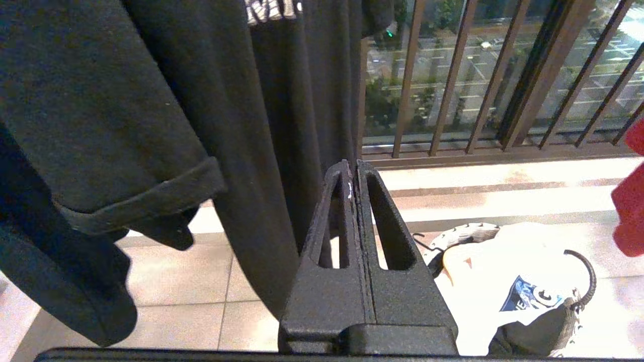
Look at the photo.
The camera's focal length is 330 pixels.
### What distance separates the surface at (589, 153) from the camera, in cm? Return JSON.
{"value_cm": 128.8}

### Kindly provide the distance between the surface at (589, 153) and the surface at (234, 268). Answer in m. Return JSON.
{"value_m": 1.489}

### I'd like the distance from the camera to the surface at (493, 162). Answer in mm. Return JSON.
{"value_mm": 1291}

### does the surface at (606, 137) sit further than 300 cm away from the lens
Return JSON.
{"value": false}

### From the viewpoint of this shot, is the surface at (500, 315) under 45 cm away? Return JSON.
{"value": false}

